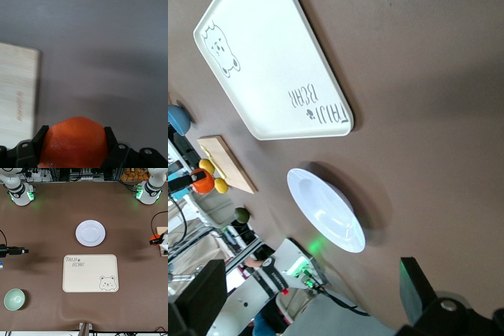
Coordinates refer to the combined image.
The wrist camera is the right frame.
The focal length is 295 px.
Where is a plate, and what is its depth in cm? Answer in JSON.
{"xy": [325, 211], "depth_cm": 67.6}
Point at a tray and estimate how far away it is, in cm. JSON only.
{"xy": [270, 54], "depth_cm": 46.4}
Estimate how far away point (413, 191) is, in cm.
41.4
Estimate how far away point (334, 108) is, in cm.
42.9
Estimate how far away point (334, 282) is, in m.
1.053
